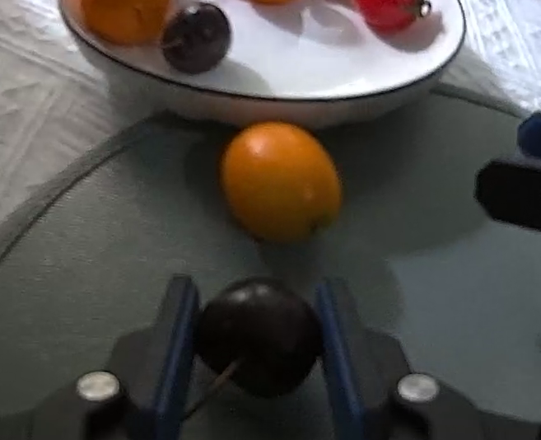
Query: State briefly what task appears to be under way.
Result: The gripper seems to be moving small fruits to or from a dish.
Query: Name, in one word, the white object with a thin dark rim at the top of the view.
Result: Dish
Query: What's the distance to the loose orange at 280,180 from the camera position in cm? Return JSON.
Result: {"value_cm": 13.5}
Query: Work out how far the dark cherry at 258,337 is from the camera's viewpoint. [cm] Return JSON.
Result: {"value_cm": 10.9}
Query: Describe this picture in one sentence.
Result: A gripper holds a dark, round, cherry-like fruit by a small orange fruit on a dark grey surface, with a dark-rimmed white dish of more fruit behind.
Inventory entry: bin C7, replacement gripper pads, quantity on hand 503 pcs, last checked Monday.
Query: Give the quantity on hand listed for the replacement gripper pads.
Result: 503 pcs
